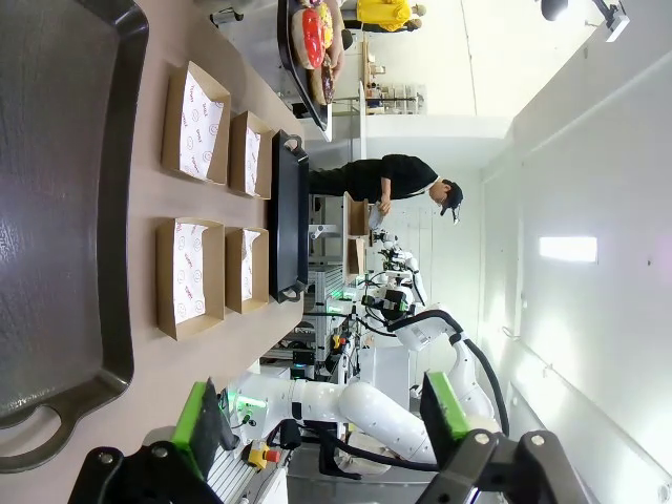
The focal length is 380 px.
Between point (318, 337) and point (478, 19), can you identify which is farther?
point (478, 19)

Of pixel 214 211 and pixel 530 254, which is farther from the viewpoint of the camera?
pixel 530 254

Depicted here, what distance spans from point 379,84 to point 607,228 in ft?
10.775

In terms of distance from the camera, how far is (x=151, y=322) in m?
0.413

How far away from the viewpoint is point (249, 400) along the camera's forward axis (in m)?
0.970

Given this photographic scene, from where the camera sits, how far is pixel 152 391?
0.405m

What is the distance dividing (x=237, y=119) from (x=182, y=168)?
195 millimetres

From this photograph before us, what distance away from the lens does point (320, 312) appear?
2.417 m

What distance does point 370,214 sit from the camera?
254.4 centimetres

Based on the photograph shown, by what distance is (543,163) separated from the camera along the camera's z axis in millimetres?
3082

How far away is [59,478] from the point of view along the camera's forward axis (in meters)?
0.232

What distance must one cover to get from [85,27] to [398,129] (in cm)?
443.9

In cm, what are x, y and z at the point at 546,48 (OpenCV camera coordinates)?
(266.1, -258.1, 362.1)

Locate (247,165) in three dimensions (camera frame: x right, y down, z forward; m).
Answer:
(-0.149, -0.172, 0.670)

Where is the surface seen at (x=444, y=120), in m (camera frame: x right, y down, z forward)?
(1.398, -1.687, 4.260)

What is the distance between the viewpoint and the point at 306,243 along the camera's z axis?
42.09 inches

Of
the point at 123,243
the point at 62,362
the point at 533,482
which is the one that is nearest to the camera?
the point at 533,482

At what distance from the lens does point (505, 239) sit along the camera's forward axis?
13.396 ft

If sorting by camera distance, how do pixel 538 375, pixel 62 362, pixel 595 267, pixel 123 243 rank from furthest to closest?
pixel 538 375, pixel 595 267, pixel 123 243, pixel 62 362

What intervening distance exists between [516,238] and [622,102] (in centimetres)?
218.3

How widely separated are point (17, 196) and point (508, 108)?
4822 mm

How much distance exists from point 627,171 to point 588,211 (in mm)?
562
